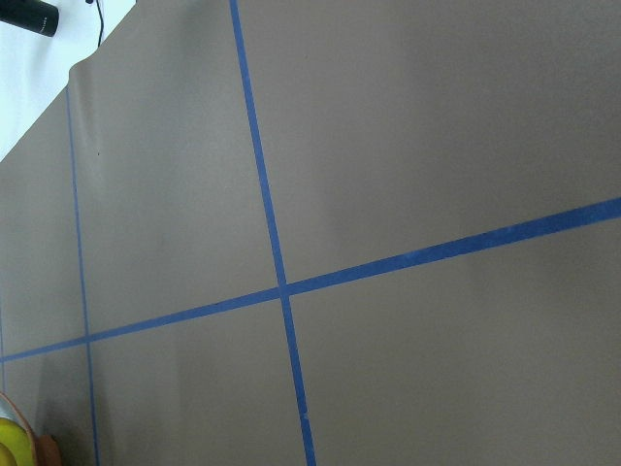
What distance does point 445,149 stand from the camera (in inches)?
11.53

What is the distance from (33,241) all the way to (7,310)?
19.7cm

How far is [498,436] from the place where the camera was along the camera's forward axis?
266mm

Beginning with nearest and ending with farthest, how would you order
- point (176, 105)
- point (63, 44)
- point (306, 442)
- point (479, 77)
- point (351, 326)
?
point (479, 77)
point (351, 326)
point (306, 442)
point (176, 105)
point (63, 44)

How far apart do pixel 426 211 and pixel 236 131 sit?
21.5 centimetres

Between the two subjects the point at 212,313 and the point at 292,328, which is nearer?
the point at 292,328

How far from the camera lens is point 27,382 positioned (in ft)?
2.585

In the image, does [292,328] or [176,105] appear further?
[176,105]

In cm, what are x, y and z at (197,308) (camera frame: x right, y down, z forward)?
(-11.8, 8.0, 46.5)

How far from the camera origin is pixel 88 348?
2.068ft

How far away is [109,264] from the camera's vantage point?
0.598 m

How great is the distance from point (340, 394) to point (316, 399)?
2.5cm

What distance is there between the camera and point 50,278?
0.732 m

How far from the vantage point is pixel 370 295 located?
32.8 centimetres

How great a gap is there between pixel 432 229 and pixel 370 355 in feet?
0.339

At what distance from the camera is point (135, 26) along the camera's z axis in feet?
1.857

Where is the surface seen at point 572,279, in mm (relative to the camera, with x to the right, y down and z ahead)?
(143, 26, 243)

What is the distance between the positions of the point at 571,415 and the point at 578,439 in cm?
1.3

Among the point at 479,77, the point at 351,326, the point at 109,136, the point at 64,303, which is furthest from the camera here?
the point at 64,303

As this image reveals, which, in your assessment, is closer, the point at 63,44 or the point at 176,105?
the point at 176,105

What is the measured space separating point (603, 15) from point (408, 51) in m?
0.116

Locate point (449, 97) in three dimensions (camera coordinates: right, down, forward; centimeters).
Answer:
(9.1, -8.7, 29.2)

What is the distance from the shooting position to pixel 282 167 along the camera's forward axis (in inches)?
15.37
